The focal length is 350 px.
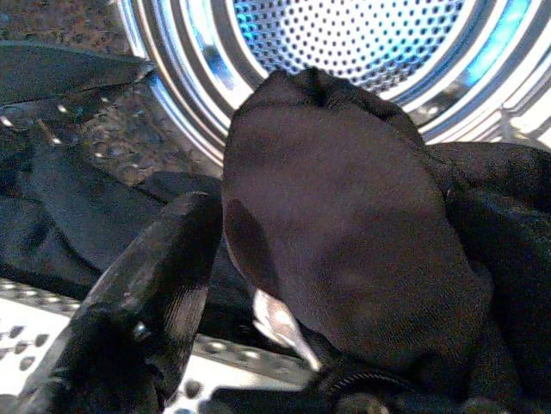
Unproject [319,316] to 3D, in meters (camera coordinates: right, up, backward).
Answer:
(0.011, -0.028, -0.086)

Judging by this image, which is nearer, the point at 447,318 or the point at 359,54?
the point at 447,318

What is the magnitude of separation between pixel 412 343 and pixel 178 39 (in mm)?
540

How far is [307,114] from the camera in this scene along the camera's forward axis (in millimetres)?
97

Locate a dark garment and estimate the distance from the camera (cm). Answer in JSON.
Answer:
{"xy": [344, 224], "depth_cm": 8.4}

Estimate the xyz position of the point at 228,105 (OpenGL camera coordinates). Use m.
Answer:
(-0.073, 0.147, -0.531)

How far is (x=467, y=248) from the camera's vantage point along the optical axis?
9.1 cm

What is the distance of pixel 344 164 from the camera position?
0.089m

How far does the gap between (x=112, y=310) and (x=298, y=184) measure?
53 millimetres

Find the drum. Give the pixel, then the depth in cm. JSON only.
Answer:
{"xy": [362, 35], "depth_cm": 49.4}

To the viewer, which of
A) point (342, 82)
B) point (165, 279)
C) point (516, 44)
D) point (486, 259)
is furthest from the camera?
point (516, 44)

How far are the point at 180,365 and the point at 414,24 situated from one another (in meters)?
0.526

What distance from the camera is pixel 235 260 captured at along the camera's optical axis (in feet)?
0.388

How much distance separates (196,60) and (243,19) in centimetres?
9.5

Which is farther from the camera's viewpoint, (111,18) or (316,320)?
(111,18)

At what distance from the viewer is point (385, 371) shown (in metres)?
0.072

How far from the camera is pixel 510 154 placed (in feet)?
0.372

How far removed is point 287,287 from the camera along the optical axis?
0.095 metres

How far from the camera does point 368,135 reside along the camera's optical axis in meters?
0.092
